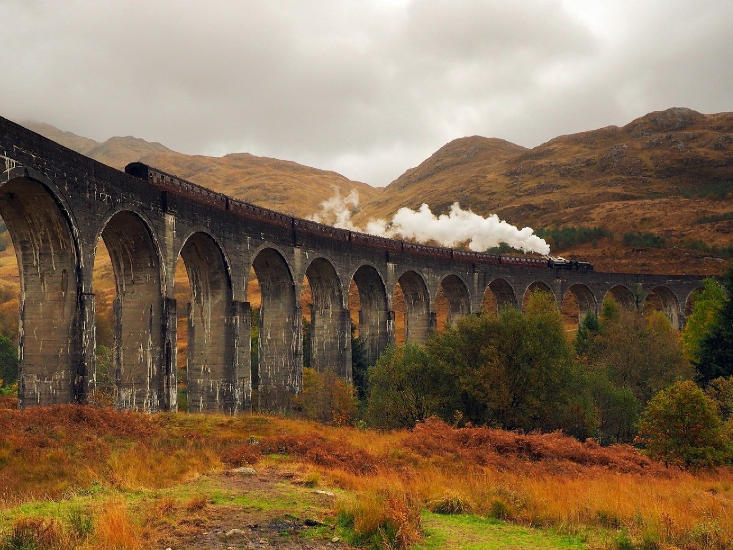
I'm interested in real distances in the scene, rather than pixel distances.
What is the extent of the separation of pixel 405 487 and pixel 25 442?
796cm

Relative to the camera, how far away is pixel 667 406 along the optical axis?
20.1 m

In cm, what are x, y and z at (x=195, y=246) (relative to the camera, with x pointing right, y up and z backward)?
(-714, 120, -2589)

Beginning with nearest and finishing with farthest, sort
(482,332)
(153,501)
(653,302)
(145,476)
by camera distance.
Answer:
1. (153,501)
2. (145,476)
3. (482,332)
4. (653,302)

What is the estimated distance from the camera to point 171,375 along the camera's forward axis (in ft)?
74.2

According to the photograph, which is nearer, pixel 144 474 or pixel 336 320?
pixel 144 474

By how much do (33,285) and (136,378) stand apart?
210 inches

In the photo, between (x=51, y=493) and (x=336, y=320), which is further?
(x=336, y=320)

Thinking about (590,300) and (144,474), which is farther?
(590,300)

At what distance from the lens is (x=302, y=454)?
13.5 m

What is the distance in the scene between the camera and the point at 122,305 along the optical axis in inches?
877

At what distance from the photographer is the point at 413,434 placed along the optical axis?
16864 millimetres

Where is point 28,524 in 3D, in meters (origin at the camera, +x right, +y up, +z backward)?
(-3.61, -2.67, -6.50)

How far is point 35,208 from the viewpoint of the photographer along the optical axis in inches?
702

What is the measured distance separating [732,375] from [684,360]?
602cm

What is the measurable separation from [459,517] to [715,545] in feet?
10.4

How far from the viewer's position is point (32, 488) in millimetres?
9773

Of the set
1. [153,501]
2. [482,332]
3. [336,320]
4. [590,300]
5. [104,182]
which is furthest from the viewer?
[590,300]

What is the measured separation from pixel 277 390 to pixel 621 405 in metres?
15.2

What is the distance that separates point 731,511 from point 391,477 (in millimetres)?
5322

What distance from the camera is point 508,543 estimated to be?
8.02 meters

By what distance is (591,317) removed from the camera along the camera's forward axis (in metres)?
43.6

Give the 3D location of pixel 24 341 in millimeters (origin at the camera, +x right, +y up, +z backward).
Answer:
(-10195, -1985, -18088)
